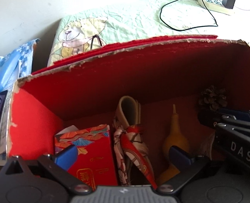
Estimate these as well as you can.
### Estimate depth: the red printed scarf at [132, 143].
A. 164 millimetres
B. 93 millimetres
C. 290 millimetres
A. 164 millimetres

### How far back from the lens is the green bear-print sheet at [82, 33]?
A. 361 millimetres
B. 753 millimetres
A. 361 millimetres

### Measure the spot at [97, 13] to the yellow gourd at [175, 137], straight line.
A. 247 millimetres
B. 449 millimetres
B. 449 millimetres

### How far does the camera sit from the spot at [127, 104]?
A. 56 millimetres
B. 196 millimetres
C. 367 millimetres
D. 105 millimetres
B. 196 millimetres

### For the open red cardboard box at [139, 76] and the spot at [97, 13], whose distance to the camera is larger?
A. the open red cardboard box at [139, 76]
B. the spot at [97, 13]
B. the spot at [97, 13]

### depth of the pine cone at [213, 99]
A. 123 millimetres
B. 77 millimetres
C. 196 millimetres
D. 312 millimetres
C. 196 millimetres

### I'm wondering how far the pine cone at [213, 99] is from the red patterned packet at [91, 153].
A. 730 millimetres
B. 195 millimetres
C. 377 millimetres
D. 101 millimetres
B. 195 millimetres

